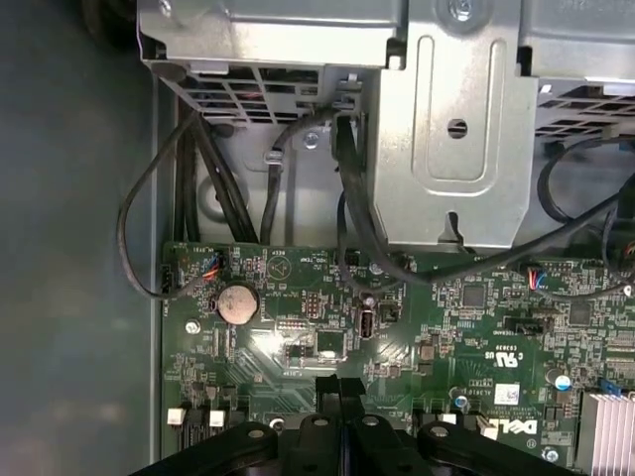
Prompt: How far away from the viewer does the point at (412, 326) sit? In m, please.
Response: I'd say 0.208 m.

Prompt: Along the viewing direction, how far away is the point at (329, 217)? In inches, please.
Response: Looks like 8.6 in.

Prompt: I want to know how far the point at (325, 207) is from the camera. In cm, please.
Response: About 21.7 cm from the camera.

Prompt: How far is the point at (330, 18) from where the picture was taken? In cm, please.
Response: The camera is 11.7 cm from the point at (330, 18).

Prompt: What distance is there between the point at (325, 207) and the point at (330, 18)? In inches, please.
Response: About 4.4 in apart.

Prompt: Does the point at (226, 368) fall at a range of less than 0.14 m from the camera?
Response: no

